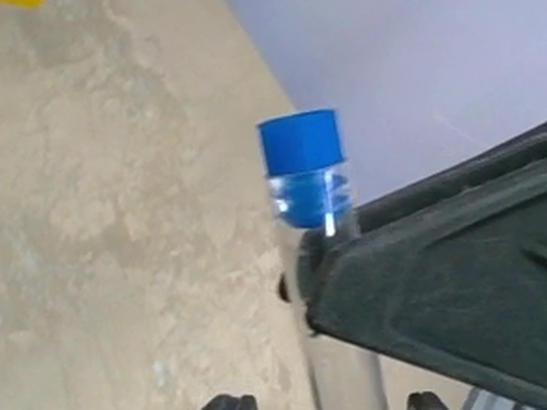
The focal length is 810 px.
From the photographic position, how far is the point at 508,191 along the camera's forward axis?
0.122 m

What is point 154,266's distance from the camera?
0.498 meters

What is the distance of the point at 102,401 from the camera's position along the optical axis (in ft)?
1.450

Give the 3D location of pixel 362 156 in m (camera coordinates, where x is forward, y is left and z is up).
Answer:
(0.660, -0.074, 0.039)

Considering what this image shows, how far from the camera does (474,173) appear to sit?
13.8 cm

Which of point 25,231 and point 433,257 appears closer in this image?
point 433,257

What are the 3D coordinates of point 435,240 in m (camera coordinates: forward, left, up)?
(0.121, -0.025, -0.005)

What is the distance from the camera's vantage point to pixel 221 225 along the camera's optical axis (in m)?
0.548

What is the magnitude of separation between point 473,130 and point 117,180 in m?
0.265

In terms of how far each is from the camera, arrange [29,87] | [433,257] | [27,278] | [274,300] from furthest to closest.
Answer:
[274,300]
[29,87]
[27,278]
[433,257]

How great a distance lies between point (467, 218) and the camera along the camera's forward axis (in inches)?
4.78

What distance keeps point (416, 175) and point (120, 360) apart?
0.292 m

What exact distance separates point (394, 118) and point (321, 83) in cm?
6.5

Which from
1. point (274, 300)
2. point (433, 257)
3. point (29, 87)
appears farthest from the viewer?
point (274, 300)

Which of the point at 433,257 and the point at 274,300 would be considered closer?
the point at 433,257

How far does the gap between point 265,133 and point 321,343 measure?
35mm

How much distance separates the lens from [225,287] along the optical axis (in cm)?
52.9

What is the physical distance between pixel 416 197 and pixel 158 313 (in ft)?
1.207

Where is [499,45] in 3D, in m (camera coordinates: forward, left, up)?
(0.561, -0.159, 0.111)

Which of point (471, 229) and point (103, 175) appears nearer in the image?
point (471, 229)

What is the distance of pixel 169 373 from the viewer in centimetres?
47.7

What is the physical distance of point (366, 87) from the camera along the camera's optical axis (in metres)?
0.630

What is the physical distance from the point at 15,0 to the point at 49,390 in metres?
0.191
